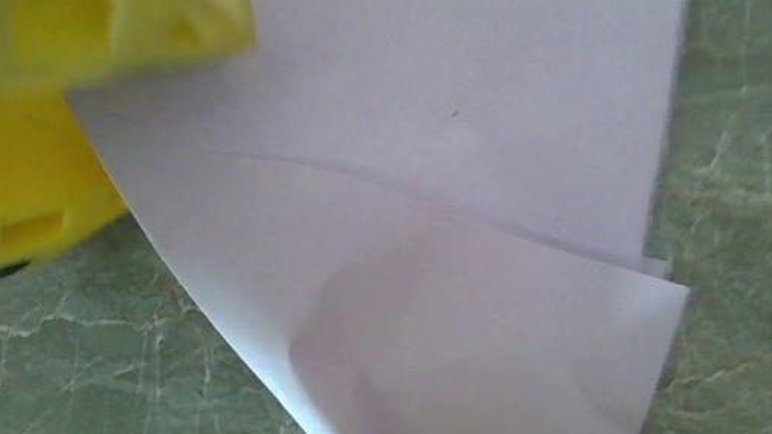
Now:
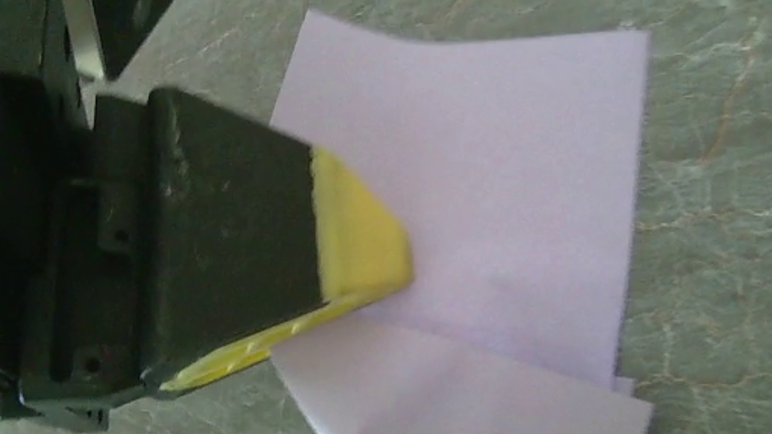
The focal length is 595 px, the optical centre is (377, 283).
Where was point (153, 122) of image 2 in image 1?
moved
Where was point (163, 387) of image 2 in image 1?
moved
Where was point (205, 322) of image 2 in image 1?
moved
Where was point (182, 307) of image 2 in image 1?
out of view
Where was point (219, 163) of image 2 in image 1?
out of view
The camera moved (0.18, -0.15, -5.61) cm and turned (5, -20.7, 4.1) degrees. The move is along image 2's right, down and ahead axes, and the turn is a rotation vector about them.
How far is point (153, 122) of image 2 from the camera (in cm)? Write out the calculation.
Match in image 1: it moved, so can't triangulate
Depth ≈ 12.2 cm
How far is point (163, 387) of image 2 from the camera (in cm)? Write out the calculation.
Match in image 1: it moved, so can't triangulate
Depth ≈ 12.3 cm
